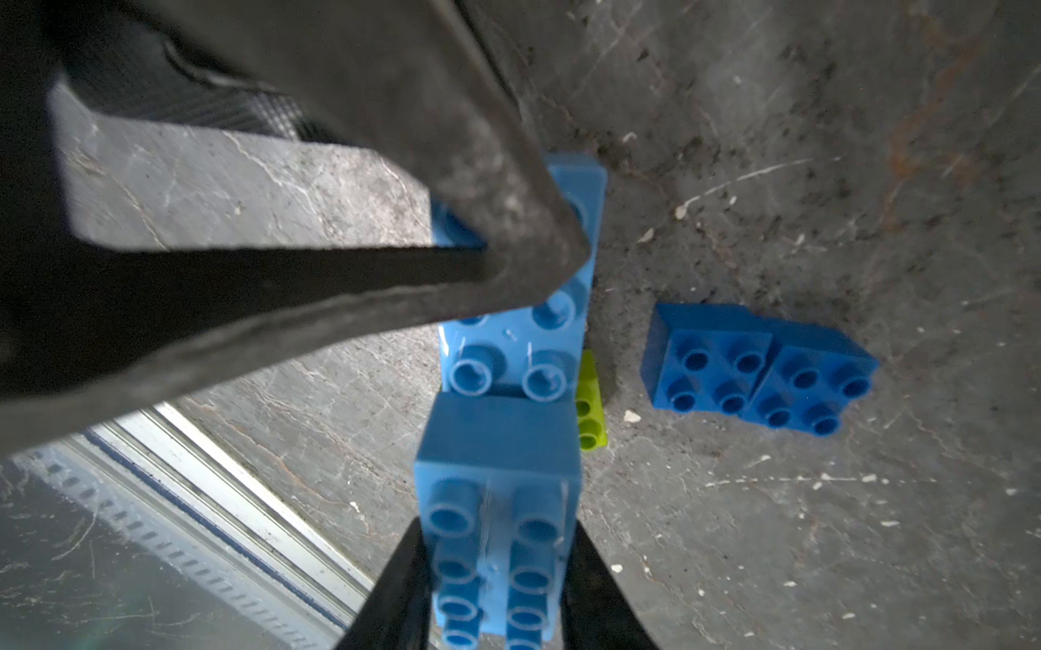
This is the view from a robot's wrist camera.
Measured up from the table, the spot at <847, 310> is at 0.0 centimeters.
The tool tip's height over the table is 6.8 centimeters.
